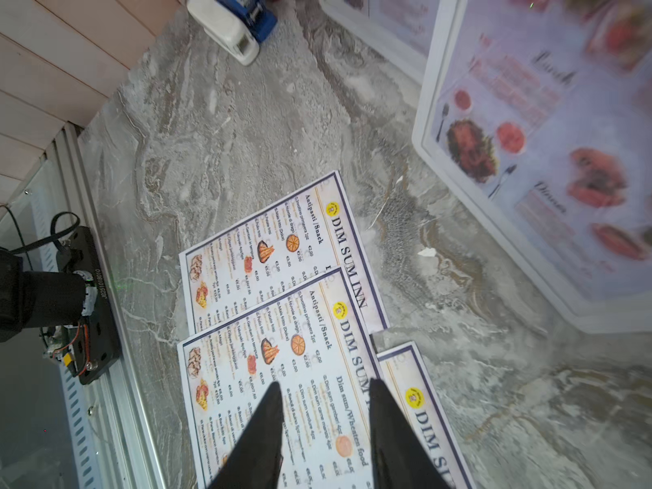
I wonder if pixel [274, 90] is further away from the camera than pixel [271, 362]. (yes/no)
Yes.
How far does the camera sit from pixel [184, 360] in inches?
11.7 inches.
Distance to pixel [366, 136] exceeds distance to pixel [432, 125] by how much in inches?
2.5 inches.
